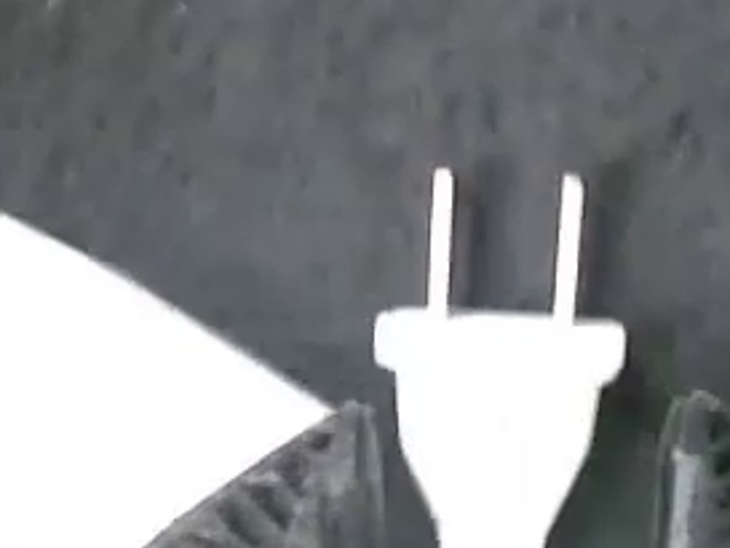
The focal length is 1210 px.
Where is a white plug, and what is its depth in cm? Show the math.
Position in the image: (493, 386)
Edge pixels: (397, 398), (584, 455)
Apparent size = √((584 - 397)² + (455 - 398)²) = 195 px
Actual size ≈ 1.9 cm
Distance from the camera = focal length × actual size / apparent size = 1210 × 1.9 / 195 = 11.8 cm
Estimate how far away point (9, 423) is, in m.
0.13
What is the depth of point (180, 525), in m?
0.11
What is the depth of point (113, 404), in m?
0.13
